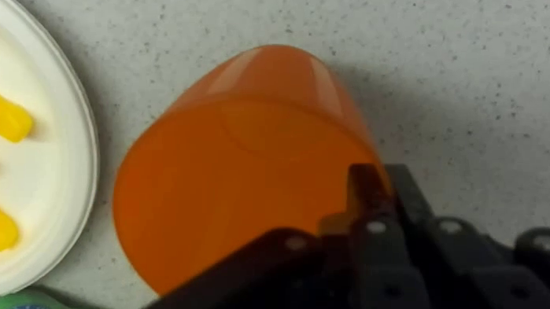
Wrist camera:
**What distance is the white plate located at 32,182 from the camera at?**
27.3 cm

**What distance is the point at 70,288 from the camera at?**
30.6 cm

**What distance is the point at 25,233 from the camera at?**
28.0 cm

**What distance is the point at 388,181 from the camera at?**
15.6 cm

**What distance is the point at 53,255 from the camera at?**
27.6 cm

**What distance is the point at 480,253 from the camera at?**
11.7 cm

